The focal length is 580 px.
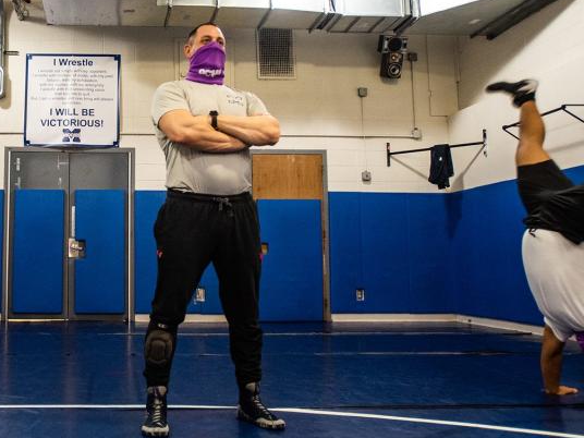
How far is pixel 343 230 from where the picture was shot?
831 centimetres

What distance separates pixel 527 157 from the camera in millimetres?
3009

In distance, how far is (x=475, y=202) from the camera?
308 inches

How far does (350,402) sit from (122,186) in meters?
5.77

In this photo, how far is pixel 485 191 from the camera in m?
7.58

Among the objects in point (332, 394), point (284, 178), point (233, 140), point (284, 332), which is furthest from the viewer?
point (284, 178)

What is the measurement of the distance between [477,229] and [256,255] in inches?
234

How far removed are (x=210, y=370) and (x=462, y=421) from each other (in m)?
1.77

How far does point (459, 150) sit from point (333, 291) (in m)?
2.65

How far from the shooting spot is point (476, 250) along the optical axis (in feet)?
25.7

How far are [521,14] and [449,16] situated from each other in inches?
35.0

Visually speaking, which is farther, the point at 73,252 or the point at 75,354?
the point at 73,252

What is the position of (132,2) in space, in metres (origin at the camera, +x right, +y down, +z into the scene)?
(-1.89, -2.57, 6.57)

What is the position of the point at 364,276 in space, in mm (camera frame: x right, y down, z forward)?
(1001, 799, 8323)

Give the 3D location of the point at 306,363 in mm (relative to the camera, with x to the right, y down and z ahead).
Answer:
(97, 1056, 4312)

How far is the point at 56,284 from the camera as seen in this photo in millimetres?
7575

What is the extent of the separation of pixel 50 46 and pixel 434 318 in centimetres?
665

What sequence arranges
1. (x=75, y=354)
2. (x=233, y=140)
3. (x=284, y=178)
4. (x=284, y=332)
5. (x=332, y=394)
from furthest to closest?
(x=284, y=178)
(x=284, y=332)
(x=75, y=354)
(x=332, y=394)
(x=233, y=140)

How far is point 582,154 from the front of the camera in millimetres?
6050

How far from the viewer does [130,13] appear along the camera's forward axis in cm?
693

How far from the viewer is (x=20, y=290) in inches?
295

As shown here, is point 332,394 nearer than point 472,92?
Yes
